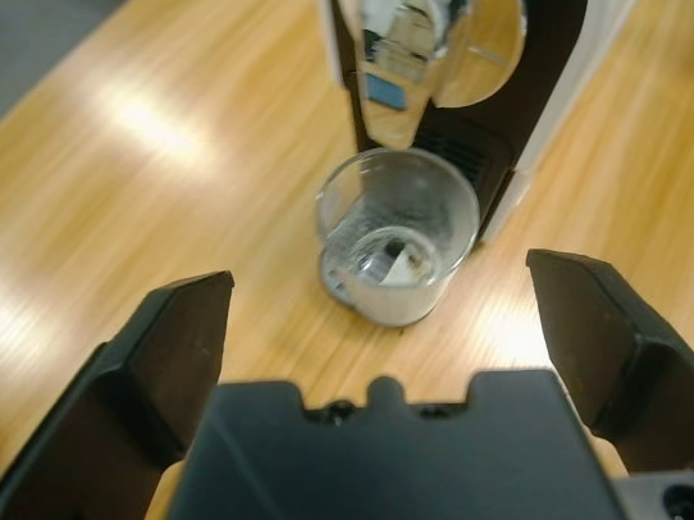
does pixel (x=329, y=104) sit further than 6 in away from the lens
yes
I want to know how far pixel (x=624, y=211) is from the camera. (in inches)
11.0 in
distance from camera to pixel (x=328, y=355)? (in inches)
10.1 in
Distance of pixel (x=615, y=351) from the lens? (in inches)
3.0 in
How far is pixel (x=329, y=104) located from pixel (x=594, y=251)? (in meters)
0.244 m
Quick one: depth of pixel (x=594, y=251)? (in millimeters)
269 mm
